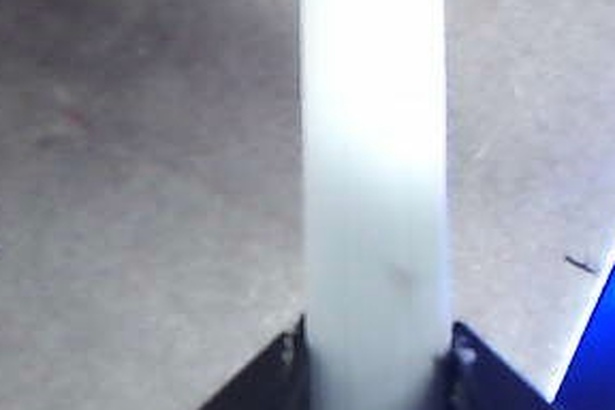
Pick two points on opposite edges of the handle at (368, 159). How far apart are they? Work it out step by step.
Physical size ~ 1.7 cm
Opposite edges: (303, 160), (444, 159)
Size in the image = sqrt((444 - 303)**2 + (160 - 159)**2) = 141 px
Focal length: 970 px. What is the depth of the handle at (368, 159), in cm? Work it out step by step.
Distance from the camera = focal length * physical size / size in the image = 970 * 1.7 / 141 = 11.7 cm
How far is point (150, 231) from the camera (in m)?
0.26
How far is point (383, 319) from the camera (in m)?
0.12
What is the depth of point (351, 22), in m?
0.12
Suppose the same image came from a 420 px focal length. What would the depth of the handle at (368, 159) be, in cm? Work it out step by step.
Distance from the camera = focal length * physical size / size in the image = 420 * 1.7 / 141 = 5.1 cm
